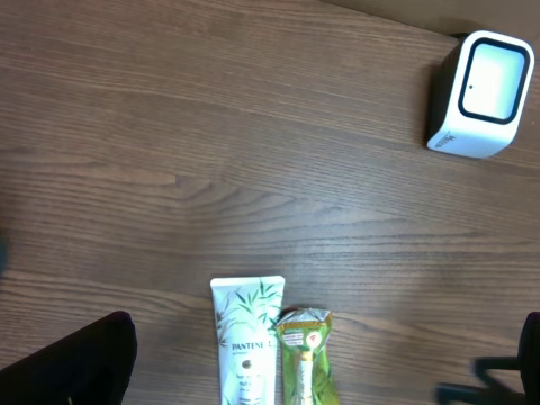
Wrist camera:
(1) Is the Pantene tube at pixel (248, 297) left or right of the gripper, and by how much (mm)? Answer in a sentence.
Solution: The lateral move that lines the hand up with the Pantene tube at pixel (248, 297) is 78 mm left.
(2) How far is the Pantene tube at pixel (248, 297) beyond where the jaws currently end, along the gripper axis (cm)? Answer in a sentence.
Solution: The fingertips would come level with the Pantene tube at pixel (248, 297) after a forward move of 23.1 cm.
